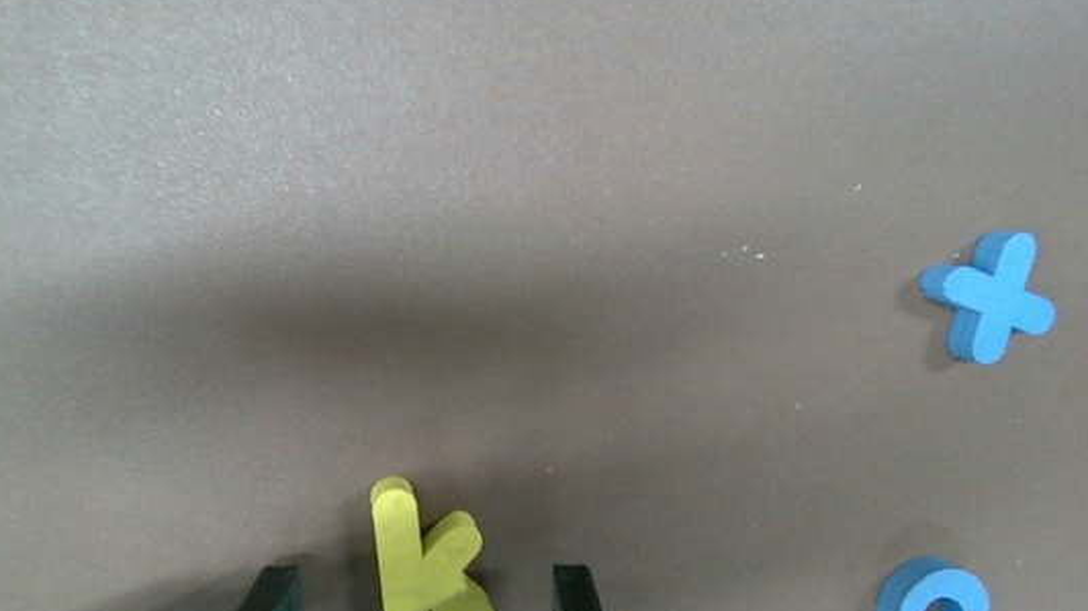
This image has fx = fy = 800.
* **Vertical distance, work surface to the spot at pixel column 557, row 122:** 0.0 inches
